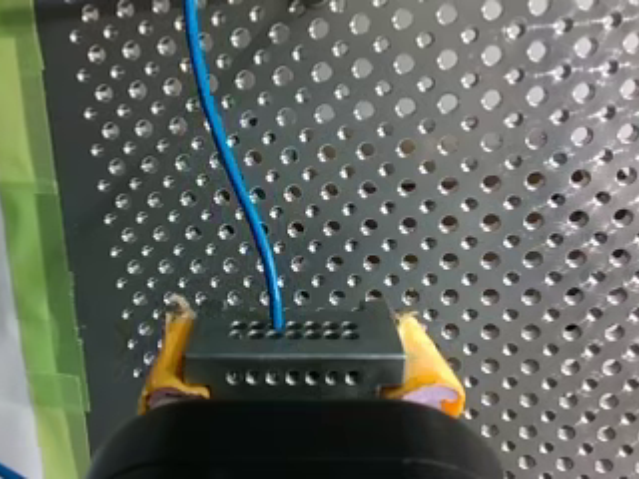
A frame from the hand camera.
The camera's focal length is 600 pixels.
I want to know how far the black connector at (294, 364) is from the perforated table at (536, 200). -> Roughly 23.0 cm.
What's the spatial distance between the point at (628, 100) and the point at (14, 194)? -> Roughly 33.0 cm.
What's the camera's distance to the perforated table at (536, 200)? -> Roughly 30.4 cm.
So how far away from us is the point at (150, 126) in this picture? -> Roughly 32.6 cm.
